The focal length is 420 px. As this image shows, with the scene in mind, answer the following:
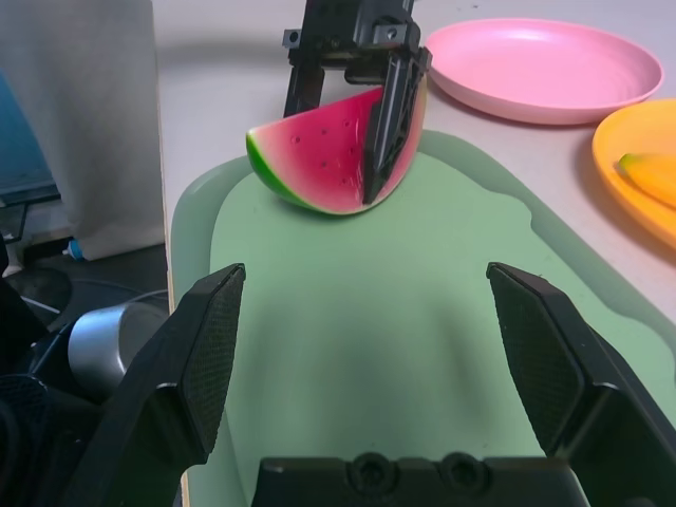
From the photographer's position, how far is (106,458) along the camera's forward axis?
0.065 meters

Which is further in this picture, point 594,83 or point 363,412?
point 594,83

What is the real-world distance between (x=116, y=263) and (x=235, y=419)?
1379 mm

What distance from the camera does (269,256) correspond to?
23.1cm

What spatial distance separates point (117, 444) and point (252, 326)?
13.4cm

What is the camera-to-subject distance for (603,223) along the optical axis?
0.793 ft

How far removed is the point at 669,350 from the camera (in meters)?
0.188

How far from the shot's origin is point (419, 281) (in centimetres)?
21.8

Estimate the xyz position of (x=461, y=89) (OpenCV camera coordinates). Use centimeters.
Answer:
(10.3, -13.1, 33.0)

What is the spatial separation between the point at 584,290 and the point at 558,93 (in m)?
0.204

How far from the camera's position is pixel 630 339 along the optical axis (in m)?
0.192

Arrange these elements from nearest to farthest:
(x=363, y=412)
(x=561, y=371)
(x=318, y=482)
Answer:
(x=318, y=482) → (x=561, y=371) → (x=363, y=412)

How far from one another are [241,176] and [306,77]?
0.079 meters

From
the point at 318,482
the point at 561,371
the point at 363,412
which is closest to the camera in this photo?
the point at 318,482

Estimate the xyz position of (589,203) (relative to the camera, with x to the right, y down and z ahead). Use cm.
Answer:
(15.8, -3.1, 25.3)

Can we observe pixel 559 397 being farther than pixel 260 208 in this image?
No

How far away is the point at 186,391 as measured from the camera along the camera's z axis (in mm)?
80

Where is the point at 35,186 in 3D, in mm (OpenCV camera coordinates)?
(-984, -221, 1364)

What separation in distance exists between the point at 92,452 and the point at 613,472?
0.091 meters

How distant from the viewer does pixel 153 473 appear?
0.075 meters

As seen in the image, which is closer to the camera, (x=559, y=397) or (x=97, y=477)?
(x=97, y=477)

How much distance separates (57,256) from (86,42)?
76.5 centimetres

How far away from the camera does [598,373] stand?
0.078 metres
